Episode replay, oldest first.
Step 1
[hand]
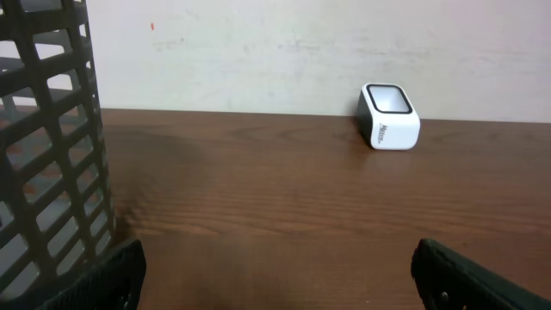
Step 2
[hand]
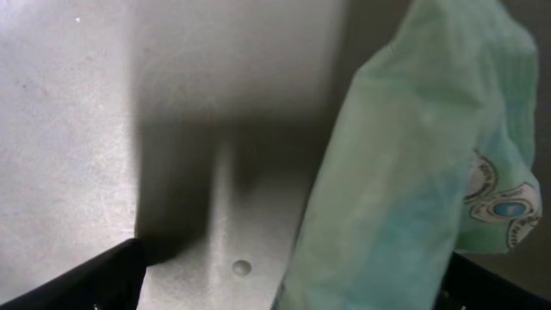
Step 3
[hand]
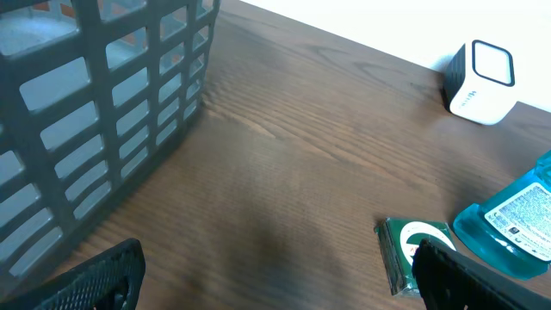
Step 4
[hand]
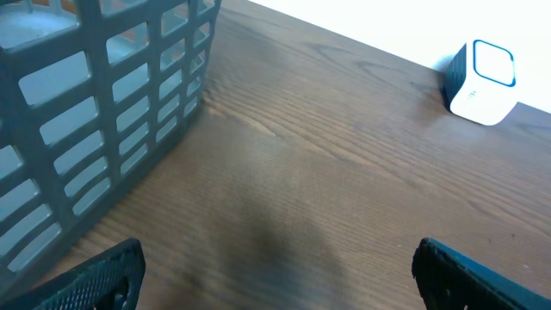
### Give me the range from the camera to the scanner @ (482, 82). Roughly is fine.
422 mm.

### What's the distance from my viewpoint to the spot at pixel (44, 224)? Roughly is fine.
143 mm.

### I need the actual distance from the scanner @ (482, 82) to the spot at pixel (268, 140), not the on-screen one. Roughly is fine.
353 mm.

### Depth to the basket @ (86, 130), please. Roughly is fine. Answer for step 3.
131 mm.

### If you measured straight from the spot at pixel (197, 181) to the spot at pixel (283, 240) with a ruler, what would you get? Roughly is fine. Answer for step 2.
34 mm.

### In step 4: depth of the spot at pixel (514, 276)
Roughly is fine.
277 mm.

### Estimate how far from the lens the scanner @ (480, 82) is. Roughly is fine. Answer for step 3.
423 mm.

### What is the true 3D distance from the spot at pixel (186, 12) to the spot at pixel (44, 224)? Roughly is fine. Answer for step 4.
143 mm.

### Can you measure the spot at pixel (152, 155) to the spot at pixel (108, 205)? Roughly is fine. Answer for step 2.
23 mm.

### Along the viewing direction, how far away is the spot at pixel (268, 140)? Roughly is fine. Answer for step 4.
315 mm.

